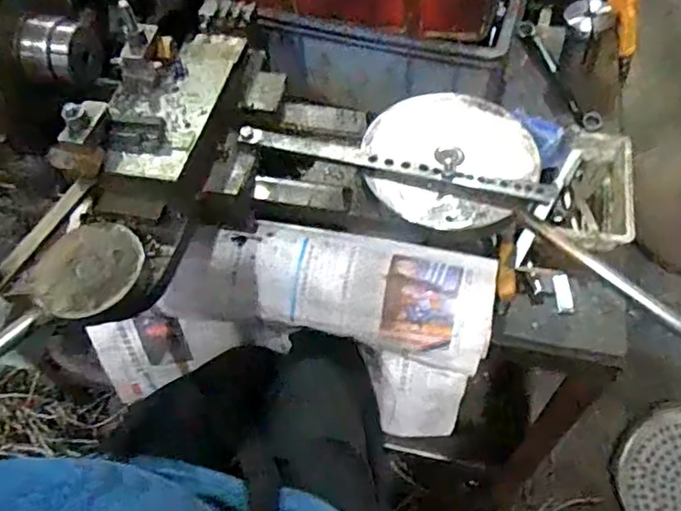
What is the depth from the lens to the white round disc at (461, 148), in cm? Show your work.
Edge pixels: (362, 148), (538, 148)
True size parallel to the image plane ≈ 18.8 cm
Size in the image = 538 - 362 = 176 px
Focal length ≈ 590 px
Depth = focal length · true size / size in the image = 590 · 18.8 / 176 = 63.0 cm
